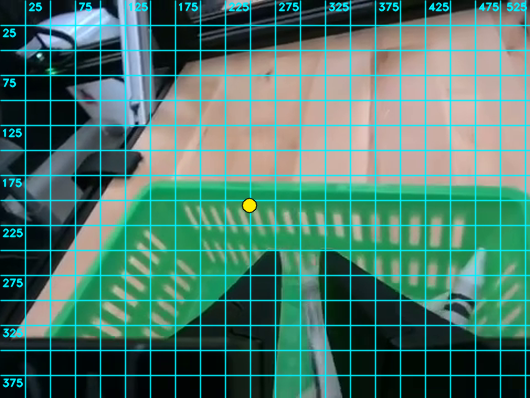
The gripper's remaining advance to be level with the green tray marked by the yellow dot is 0.047 meters.
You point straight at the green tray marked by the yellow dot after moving 0.020 meters left and 0.000 meters up.
